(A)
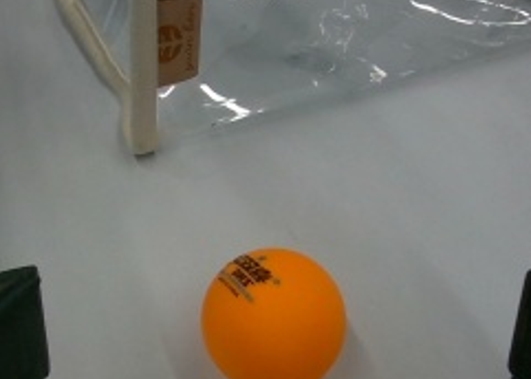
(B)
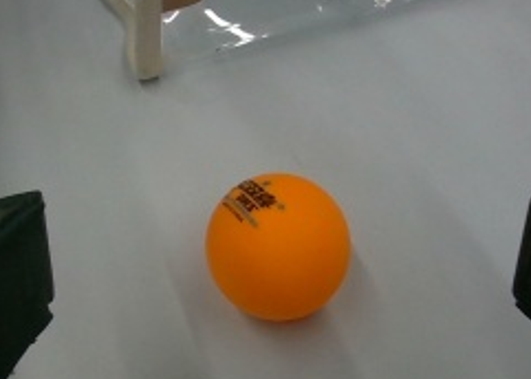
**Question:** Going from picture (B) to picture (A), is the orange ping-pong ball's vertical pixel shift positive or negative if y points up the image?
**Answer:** negative

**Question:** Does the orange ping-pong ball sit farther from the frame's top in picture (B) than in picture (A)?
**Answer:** no

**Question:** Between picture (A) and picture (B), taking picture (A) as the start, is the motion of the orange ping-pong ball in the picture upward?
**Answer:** yes

